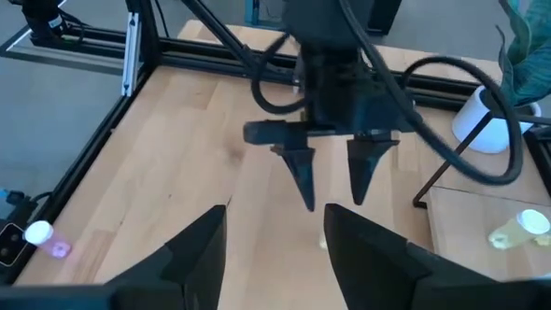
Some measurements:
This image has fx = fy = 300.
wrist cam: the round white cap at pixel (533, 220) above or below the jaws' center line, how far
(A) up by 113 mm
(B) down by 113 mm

B

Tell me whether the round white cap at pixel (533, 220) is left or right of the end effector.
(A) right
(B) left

A

